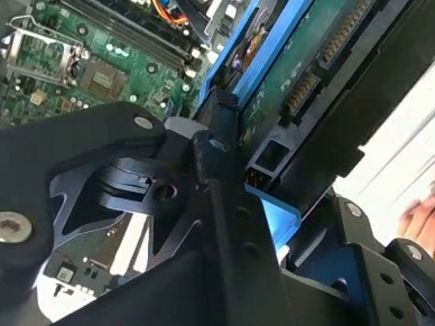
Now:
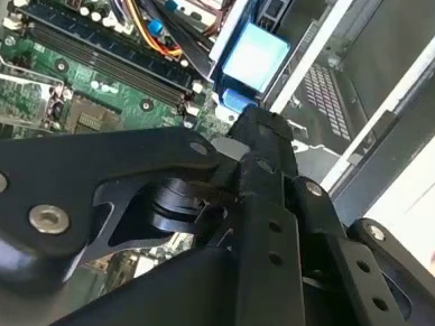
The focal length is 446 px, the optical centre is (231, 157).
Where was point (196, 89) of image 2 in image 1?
[195, 54]
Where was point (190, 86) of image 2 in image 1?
[189, 52]
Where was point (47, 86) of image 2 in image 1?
[69, 46]
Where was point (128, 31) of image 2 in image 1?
[141, 2]
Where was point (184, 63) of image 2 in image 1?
[185, 32]
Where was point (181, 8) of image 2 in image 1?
out of view
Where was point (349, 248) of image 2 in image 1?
on the gripper
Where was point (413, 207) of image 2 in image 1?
[379, 173]
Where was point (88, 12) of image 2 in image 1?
out of view
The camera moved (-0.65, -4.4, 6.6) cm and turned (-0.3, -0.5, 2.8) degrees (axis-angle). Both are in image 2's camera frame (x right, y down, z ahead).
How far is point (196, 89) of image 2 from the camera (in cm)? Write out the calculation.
Same point in image 1: (195, 54)
Lens distortion: small
Without the rotation = (195, 54) rotated by (0.3, 0.5, -2.8) degrees = (194, 53)
Shift in y = 53 − 89 = -36 px
Pixels from centre = 53 − 157 = -104 px
Depth = (focal length × move down − pixels from centre × move ahead) ÷ shift = (446 × (-4.4) − (-104) × 6.6) ÷ (-36) = (-1962.4 − (-686.4)) ÷ (-36) = -1276 ÷ (-36) = 35.4 cm
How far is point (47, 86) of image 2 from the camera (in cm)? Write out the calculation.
Same point in image 1: (69, 46)
Lens distortion: small
Without the rotation = (69, 46) rotated by (0.3, 0.5, -2.8) degrees = (68, 52)
Shift in y = 52 − 86 = -34 px
Pixels from centre = 52 − 157 = -105 px
Depth = (focal length × move down − pixels from centre × move ahead) ÷ shift = (446 × (-4.4) − (-105) × 6.6) ÷ (-34) = (-1962.4 − (-693)) ÷ (-34) = -1269.4 ÷ (-34) = 37.3 cm
